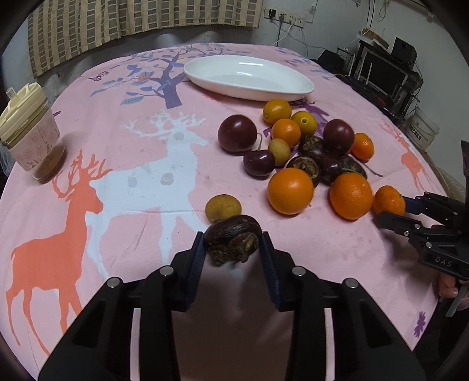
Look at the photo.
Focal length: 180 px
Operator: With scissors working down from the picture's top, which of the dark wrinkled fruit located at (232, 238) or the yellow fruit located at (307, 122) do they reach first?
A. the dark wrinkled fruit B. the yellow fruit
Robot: B
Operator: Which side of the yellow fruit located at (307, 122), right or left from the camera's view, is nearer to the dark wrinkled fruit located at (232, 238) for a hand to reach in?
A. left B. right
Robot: A
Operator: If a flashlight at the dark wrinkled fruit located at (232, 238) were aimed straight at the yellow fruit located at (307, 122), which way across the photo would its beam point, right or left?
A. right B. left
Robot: A
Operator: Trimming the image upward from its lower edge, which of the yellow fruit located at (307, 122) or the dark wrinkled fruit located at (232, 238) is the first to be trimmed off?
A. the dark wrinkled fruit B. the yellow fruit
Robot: A
